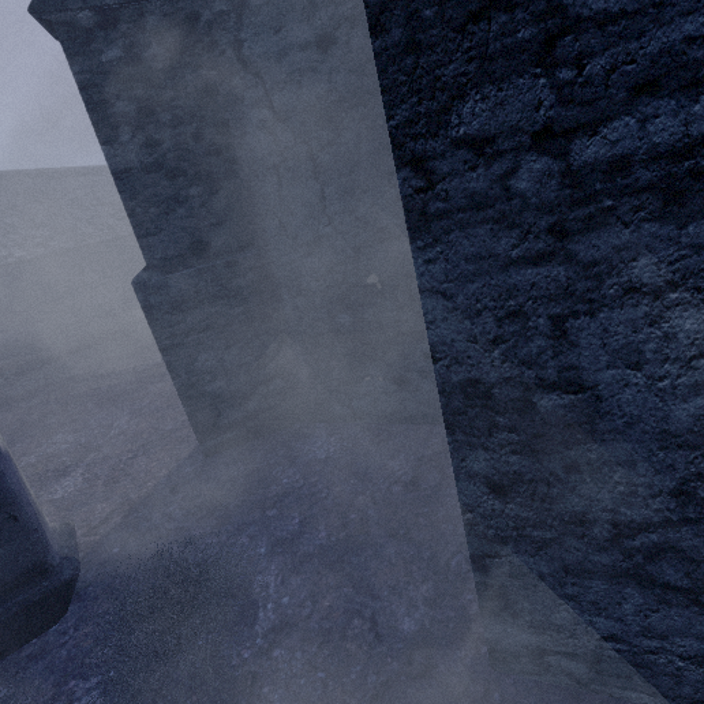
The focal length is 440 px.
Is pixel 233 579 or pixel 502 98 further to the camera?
pixel 233 579

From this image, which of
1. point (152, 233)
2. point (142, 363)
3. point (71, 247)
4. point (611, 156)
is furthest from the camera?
point (71, 247)

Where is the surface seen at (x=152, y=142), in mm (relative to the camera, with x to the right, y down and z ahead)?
(-2017, -2119, 4271)

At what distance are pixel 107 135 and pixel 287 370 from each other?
3.11m

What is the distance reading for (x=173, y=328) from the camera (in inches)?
191

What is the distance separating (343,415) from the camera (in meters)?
5.42

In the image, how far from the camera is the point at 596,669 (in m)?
2.30

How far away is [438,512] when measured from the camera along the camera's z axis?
148 inches

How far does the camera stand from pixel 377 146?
156 inches

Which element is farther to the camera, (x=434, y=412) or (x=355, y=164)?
(x=434, y=412)

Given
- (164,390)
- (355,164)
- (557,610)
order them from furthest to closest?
(164,390), (355,164), (557,610)

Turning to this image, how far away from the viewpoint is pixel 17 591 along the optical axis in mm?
3437

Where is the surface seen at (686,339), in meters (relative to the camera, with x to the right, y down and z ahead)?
(1.16, -0.05, 1.52)

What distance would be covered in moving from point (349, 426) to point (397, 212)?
2.59m

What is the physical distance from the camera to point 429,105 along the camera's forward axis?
1483 millimetres

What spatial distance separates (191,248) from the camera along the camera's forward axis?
4686mm

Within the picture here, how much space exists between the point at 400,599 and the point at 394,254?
2.95m

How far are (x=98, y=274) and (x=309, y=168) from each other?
31.1 metres

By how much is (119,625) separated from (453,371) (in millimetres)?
2969

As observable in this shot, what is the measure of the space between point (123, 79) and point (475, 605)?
5350 mm

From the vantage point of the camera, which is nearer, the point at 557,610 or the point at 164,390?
the point at 557,610

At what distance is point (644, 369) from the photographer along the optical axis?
1.61 meters

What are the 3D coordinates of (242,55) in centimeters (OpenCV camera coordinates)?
(-105, -285, 403)
